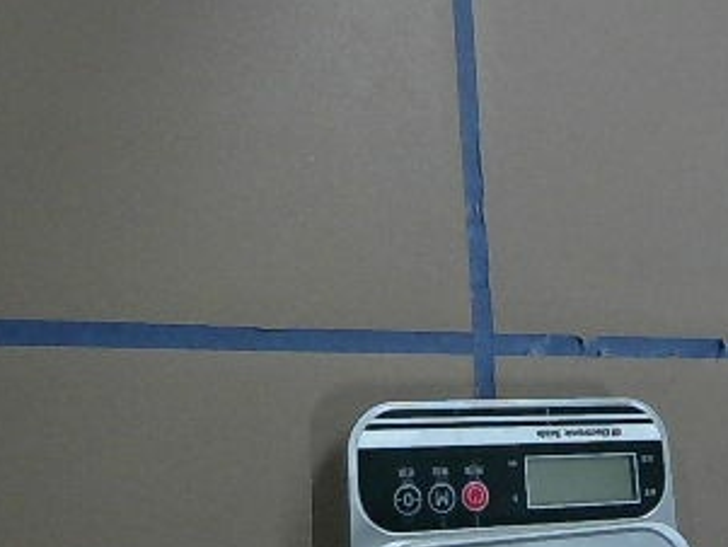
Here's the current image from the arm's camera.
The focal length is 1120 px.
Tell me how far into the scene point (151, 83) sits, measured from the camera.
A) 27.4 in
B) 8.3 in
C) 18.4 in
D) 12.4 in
C)
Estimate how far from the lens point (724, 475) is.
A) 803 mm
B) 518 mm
B)
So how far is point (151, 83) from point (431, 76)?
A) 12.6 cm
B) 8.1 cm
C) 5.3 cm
A)
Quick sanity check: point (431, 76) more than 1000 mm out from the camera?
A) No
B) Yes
A)
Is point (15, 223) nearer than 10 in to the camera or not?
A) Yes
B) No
B)
